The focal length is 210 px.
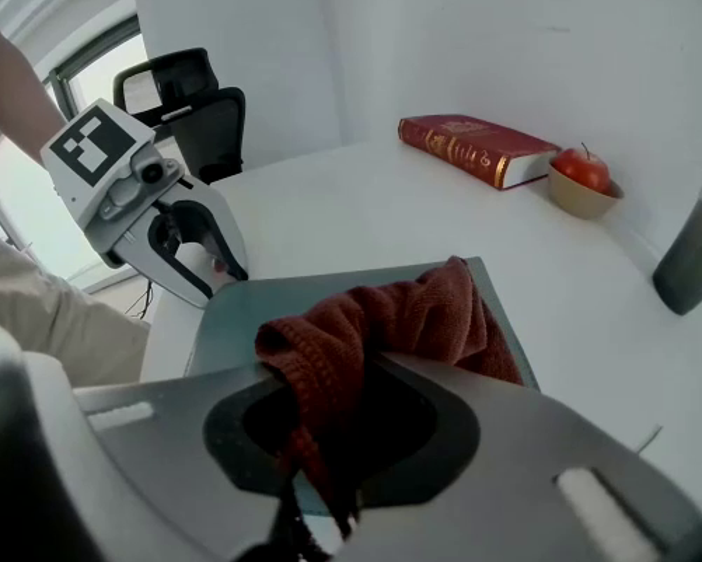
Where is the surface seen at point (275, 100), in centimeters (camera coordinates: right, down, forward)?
(-46.1, -106.8, 95.0)

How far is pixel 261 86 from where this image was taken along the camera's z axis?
33.93 inches

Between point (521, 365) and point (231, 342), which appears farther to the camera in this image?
point (231, 342)

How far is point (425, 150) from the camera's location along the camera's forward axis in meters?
0.35

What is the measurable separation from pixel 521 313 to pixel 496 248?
0.07 metres

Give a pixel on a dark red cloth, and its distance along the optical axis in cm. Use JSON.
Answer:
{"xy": [384, 317], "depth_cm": 10.5}

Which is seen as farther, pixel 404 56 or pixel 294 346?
pixel 404 56

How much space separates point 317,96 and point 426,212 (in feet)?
4.39

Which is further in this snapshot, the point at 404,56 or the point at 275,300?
the point at 404,56

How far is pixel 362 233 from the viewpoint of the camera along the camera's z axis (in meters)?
0.22

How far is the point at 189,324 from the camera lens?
0.17 meters

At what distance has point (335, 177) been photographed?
0.32m

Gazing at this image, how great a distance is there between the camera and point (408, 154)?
0.36 metres

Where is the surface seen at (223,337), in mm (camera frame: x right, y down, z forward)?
(-93, 44, 143)

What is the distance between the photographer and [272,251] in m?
0.21

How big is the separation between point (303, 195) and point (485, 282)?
0.26 metres

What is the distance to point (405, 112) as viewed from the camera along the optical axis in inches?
22.69

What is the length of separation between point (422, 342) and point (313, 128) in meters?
1.49
